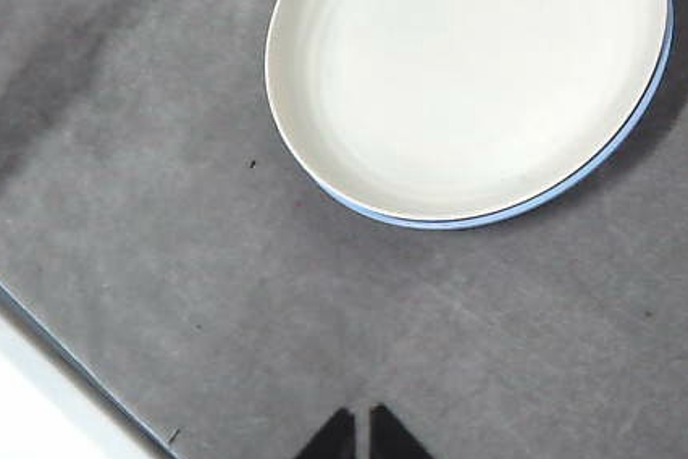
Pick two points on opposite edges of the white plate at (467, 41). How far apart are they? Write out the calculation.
Physical size ≈ 20.6 cm
Opposite edges: (265, 50), (669, 50)
Size in pixels = 669 - 265 = 404 px
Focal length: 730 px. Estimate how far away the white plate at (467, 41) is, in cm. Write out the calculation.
Distance = focal length * physical size / size in pixels = 730 * 20.6 / 404 = 37.2 cm
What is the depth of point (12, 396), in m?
0.432
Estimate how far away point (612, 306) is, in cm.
32.4
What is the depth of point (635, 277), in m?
0.324
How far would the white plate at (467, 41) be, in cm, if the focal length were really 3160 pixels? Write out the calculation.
Distance = focal length * physical size / size in pixels = 3160 * 20.6 / 404 = 161.1 cm
